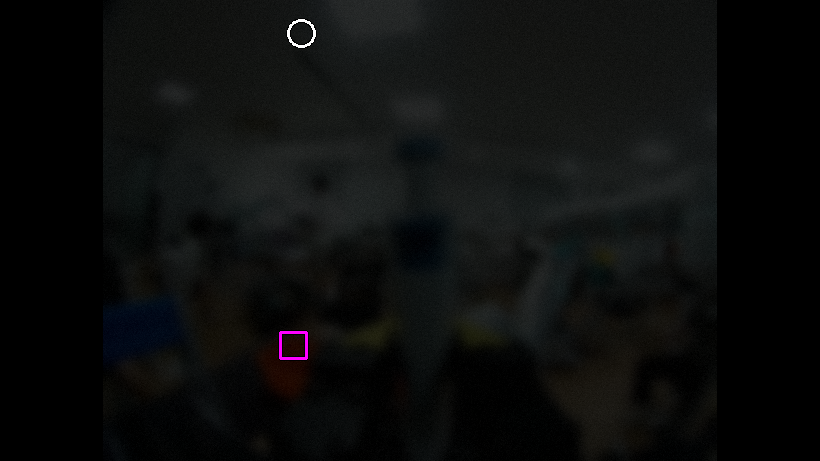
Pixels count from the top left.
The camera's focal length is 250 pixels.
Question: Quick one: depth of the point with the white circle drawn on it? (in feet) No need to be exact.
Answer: 5

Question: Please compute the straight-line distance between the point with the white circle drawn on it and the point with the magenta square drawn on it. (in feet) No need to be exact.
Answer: 7

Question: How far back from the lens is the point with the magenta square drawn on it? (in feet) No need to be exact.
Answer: 2

